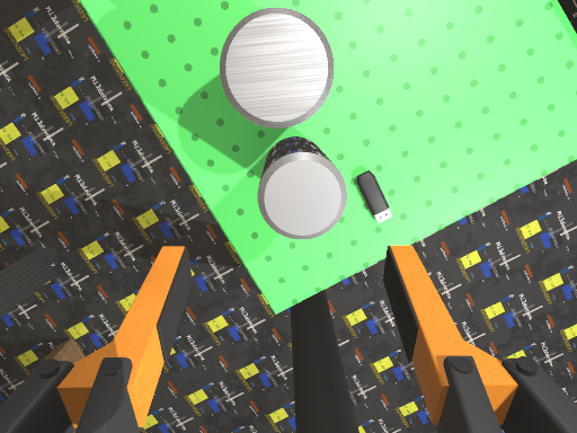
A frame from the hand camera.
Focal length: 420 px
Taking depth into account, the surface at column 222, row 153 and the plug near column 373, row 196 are 5.5 inches apart.
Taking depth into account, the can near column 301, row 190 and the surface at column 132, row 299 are 48.0 inches apart.
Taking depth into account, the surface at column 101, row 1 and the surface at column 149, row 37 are 1.8 inches apart.
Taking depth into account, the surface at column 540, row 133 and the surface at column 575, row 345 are 53.1 inches apart.
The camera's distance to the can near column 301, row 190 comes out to 9.6 inches.
